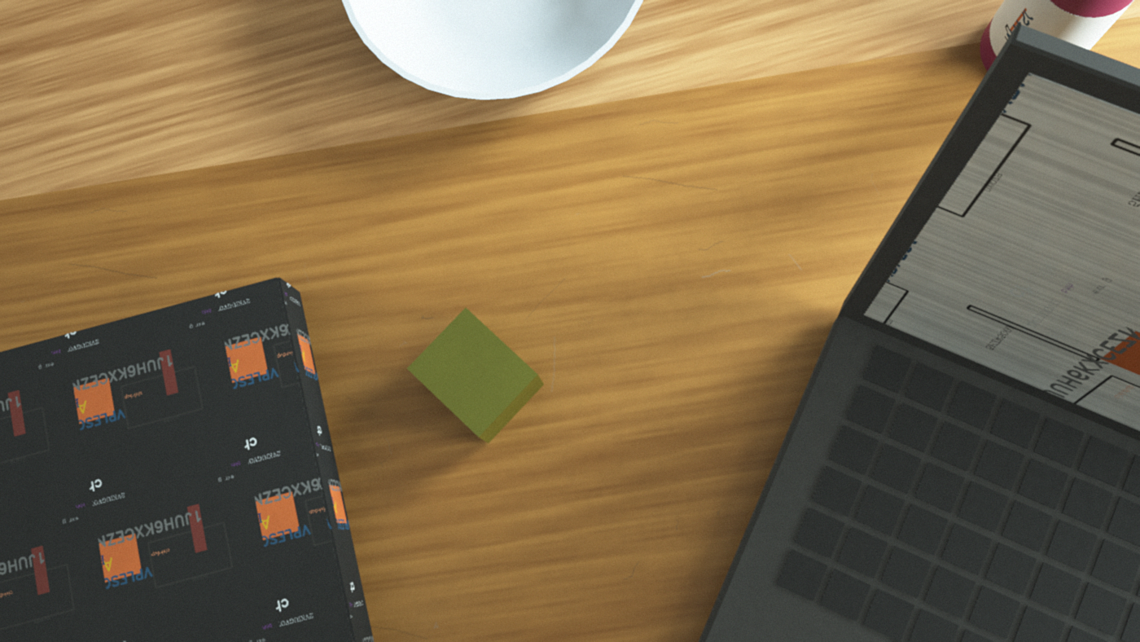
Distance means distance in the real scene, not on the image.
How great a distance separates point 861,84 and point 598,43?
0.12m

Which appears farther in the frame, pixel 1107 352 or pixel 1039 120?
pixel 1107 352

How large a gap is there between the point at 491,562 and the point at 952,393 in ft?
0.69

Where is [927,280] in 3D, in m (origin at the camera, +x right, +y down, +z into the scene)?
(0.139, -0.016, 0.422)

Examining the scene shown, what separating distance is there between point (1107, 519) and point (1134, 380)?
0.07 meters

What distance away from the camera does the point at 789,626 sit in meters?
0.45

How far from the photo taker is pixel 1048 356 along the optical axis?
430mm

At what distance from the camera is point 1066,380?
43.9cm

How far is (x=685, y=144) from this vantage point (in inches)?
19.92

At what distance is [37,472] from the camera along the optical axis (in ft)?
1.52

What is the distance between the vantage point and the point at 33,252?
51.7cm

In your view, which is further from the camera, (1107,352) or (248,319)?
(248,319)

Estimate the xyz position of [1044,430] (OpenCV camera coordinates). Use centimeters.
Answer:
(19.9, 4.6, 45.7)

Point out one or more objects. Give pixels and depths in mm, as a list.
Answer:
- block (476, 375): 460 mm

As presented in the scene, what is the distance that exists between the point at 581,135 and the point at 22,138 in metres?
0.27

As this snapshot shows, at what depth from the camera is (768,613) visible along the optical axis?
17.74 inches

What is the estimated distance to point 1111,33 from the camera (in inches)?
19.81
